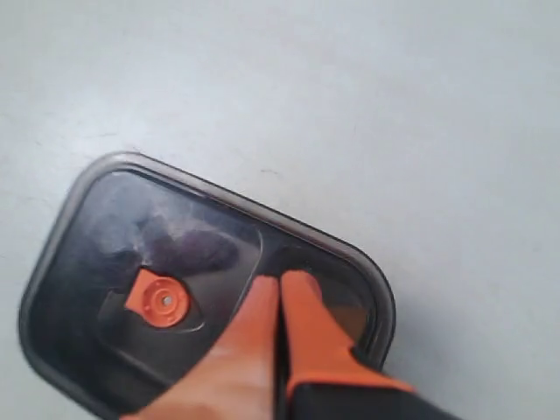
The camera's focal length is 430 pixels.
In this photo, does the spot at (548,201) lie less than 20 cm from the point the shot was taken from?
nope
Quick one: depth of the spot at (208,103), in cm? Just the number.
39.1
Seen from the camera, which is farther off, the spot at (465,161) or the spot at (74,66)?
spot at (74,66)
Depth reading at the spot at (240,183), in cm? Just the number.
36.4
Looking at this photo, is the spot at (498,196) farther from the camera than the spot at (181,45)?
nope
